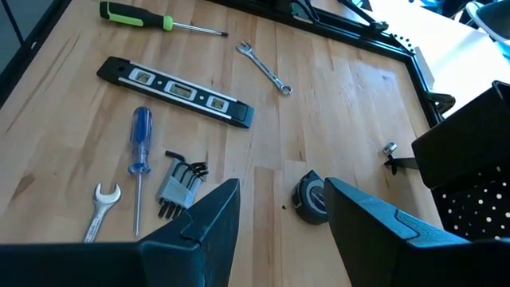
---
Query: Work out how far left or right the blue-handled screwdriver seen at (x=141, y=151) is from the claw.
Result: Left 15.7 cm.
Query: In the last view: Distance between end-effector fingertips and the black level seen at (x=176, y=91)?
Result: 31.8 cm.
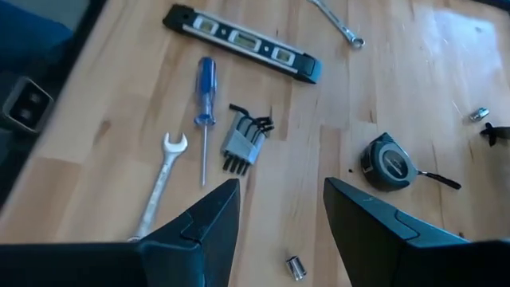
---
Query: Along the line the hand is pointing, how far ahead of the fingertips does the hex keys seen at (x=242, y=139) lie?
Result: 19.2 cm.
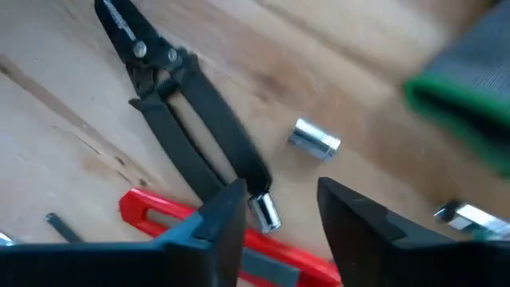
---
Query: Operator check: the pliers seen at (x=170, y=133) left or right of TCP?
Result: Left.
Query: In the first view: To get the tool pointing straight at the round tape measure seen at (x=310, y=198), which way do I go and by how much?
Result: Right 5.6 cm, then down 13.2 cm.
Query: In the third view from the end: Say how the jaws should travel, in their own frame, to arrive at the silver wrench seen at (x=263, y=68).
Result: Left 0.5 cm, then up 1.9 cm, then forward 40.3 cm.
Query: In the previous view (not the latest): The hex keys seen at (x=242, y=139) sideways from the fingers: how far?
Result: Left 3.1 cm.
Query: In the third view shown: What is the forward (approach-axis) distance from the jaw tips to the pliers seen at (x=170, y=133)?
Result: 5.4 cm.
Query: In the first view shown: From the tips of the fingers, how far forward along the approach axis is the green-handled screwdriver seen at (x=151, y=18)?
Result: 37.8 cm.
